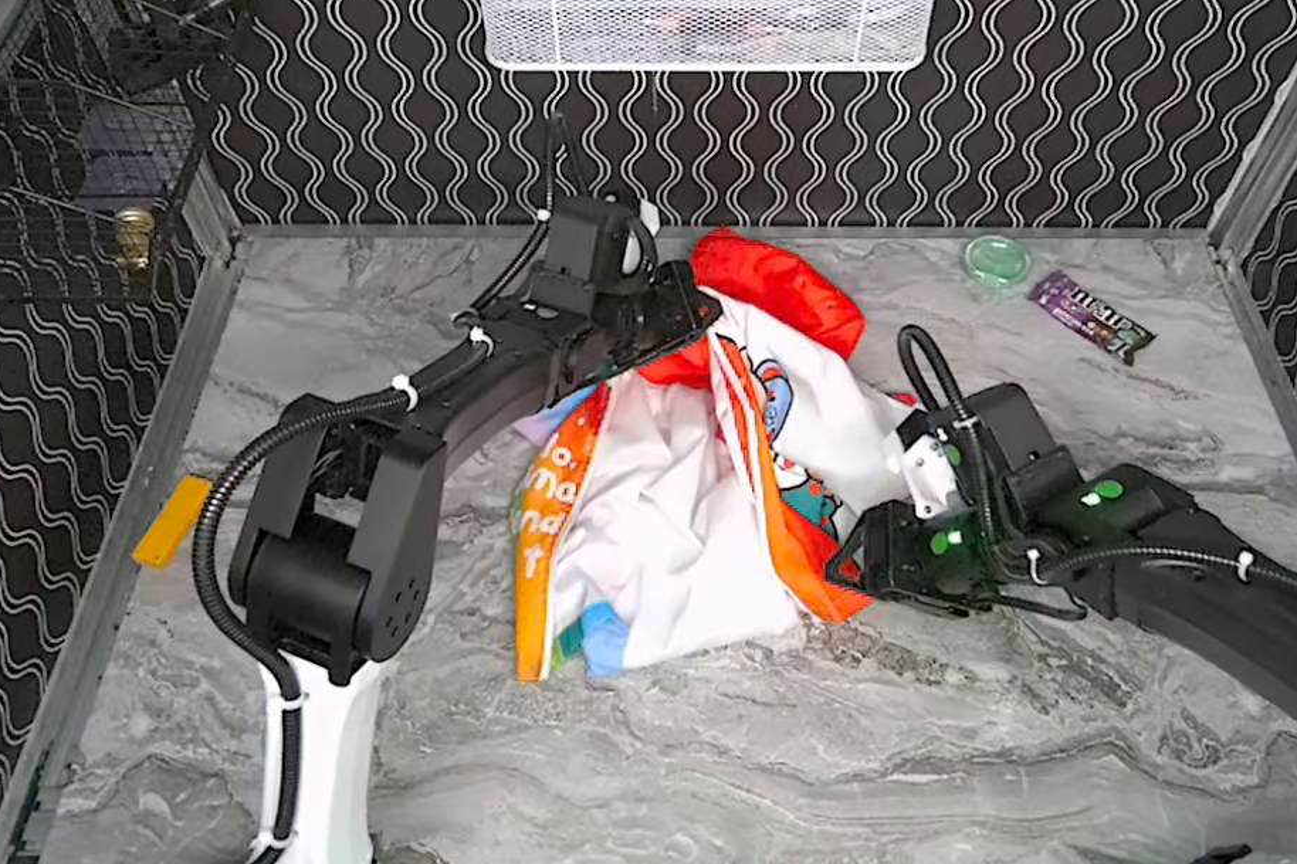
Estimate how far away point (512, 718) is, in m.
0.879
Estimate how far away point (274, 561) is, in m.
0.560
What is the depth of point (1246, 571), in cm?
53.5
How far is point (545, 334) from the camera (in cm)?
73.0
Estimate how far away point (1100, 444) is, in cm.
105.0
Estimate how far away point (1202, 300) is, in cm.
116.3
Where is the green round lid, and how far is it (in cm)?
(1002, 267), 118.0 cm
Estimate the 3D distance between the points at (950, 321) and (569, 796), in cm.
62.3
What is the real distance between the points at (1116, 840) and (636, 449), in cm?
50.2
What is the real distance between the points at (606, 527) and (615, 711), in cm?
15.9
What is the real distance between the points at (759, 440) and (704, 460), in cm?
6.5
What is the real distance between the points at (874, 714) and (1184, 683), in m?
0.266
